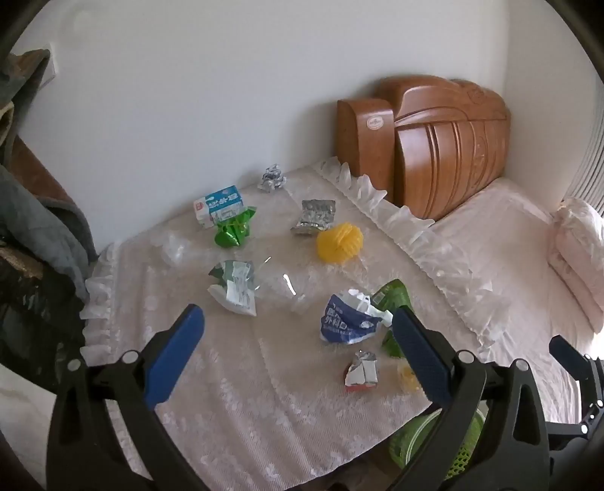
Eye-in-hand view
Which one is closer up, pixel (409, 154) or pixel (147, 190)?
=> Pixel (147, 190).
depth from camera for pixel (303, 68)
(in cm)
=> 43.9 cm.
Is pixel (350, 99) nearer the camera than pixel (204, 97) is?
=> Nope.
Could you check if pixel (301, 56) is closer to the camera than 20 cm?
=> Nope.
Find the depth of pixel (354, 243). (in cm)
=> 36.9 cm.
